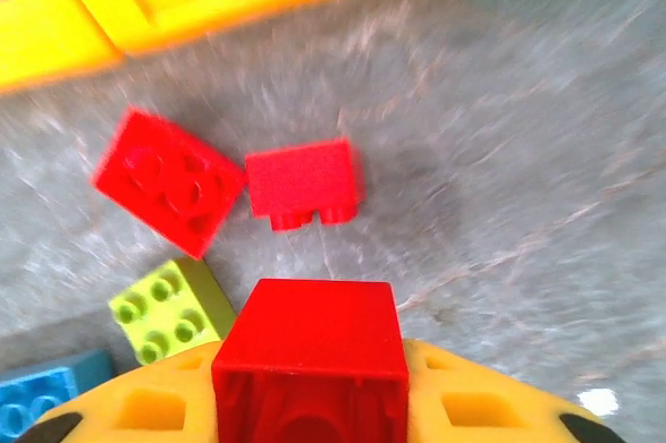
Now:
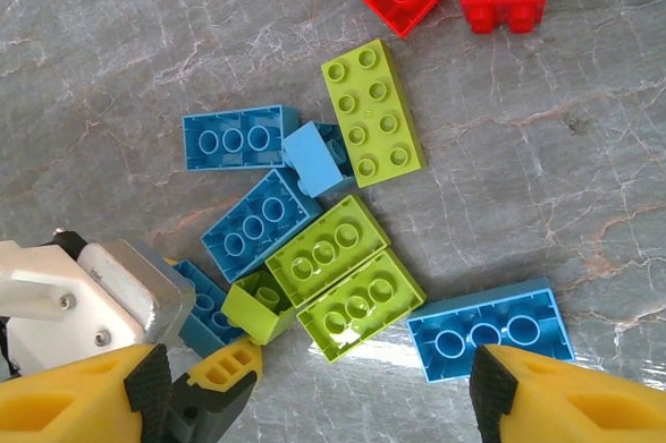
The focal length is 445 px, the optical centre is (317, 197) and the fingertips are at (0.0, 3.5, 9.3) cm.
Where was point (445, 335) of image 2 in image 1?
out of view
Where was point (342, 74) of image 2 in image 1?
[135, 314]
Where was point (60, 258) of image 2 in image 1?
out of view
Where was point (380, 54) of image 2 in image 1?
[178, 279]
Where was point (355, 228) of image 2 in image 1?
out of view
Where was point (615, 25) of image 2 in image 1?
[449, 191]
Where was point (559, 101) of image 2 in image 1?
[415, 288]
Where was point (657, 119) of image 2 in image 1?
[528, 293]
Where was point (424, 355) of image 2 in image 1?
out of view
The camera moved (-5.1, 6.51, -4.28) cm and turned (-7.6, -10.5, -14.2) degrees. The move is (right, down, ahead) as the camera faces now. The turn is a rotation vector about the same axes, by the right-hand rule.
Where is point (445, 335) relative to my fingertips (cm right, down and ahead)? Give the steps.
Match in image 1: out of view, so can't triangulate
Depth by eye ≈ 20.4 cm
Right of the camera = (x - centre x) × depth / focal length = (445 - 317) × 20.4 / 445 = 5.9 cm
Down from the camera = (y - centre y) × depth / focal length = (335 - 197) × 20.4 / 445 = 6.3 cm
From the fingertips = (right, down, depth) - fingertips = (5.9, 6.3, 20.4) - (0.0, 3.5, 9.3) = (5.9, 2.8, 11.1) cm
Between the fingers? no
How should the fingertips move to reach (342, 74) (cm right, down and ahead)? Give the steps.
Match in image 1: (135, 314)
Lens distortion: small
Corrected for the turn = (135, 314) rotated by (7.6, 10.5, 14.2) degrees = (212, 214)
Parallax in y = 214 - 74 = 140 px
Pixels from centre = 214 - 197 = 17 px
Depth = (focal length × move down - pixels from centre × move ahead) / parallax = (445 × 6.51 - 17 × (-4.28)) / 140 = (2896.95 - (-72.76)) / 140 = 2969.71 / 140 = 21.2 cm
Right of the camera = (x - centre x) × depth / focal length = (342 - 317) × 21.2 / 445 = 1.2 cm
Down from the camera = (y - centre y) × depth / focal length = (74 - 197) × 21.2 / 445 = -5.9 cm
From the fingertips = (right, down, depth) - fingertips = (1.2, -5.9, 21.2) - (0.0, 3.5, 9.3) = (1.2, -9.4, 11.9) cm
Between the fingers? no
